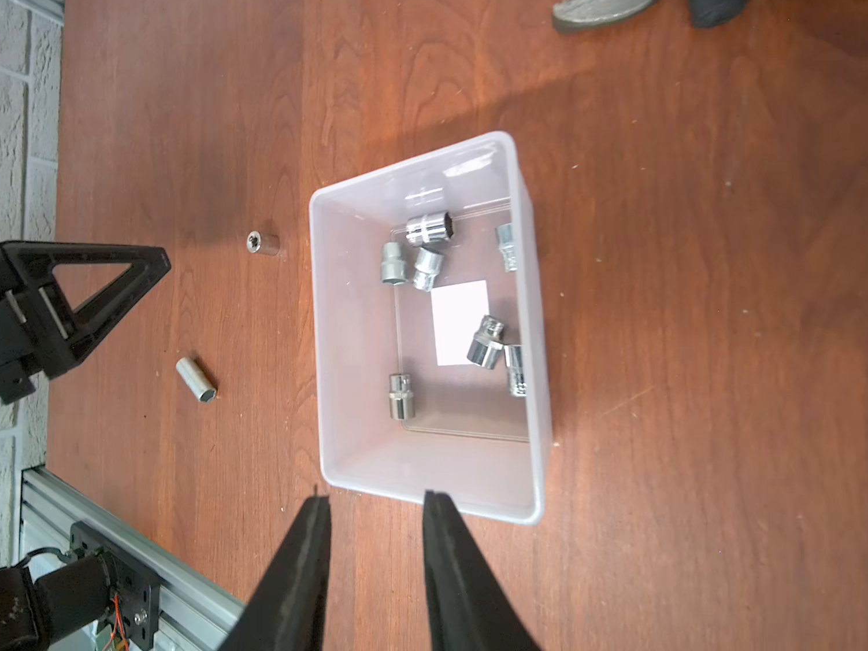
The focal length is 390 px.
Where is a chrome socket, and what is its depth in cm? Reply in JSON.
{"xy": [485, 351], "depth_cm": 21.9}
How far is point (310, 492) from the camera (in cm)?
29.9
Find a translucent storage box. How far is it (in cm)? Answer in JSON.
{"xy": [469, 450], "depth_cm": 21.5}
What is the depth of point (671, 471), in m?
0.181
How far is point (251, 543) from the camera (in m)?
0.335
